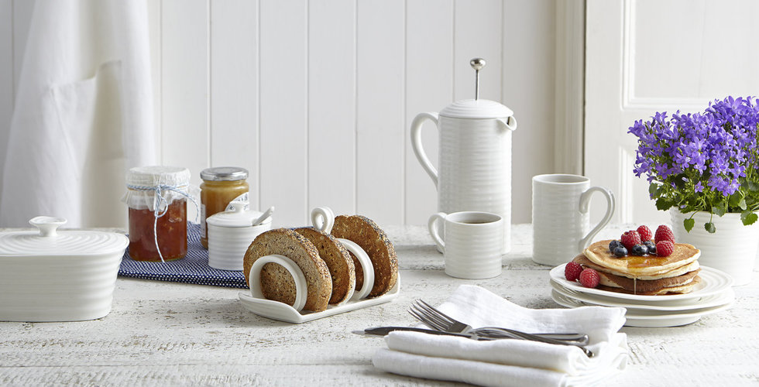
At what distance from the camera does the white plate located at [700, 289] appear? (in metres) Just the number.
1.31
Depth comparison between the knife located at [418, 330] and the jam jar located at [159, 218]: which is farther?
jam jar
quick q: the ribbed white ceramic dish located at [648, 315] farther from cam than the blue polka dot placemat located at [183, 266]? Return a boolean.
false
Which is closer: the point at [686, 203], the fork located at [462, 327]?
fork located at [462, 327]
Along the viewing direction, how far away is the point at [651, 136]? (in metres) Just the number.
1.40
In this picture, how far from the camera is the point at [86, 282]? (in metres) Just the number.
1.29
